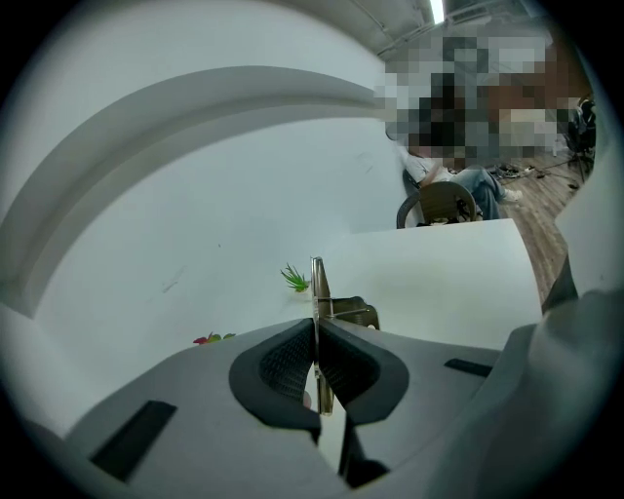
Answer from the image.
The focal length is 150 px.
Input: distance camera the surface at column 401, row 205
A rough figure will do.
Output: 112 cm
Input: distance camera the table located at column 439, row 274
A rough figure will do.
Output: 26 cm
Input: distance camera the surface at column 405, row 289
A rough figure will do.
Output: 29 cm
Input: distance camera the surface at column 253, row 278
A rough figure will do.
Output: 43 cm
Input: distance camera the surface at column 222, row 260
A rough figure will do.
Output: 38 cm
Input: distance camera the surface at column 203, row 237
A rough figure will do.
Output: 35 cm
